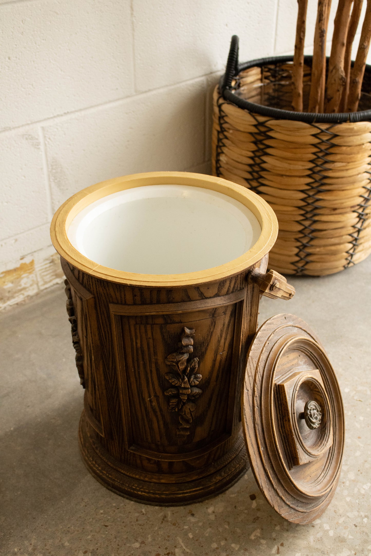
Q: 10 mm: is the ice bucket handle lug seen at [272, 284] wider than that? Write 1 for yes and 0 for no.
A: 1
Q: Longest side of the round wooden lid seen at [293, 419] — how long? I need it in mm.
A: It measures roughly 272 mm.
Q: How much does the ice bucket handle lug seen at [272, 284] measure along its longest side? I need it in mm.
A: Probably 60 mm.
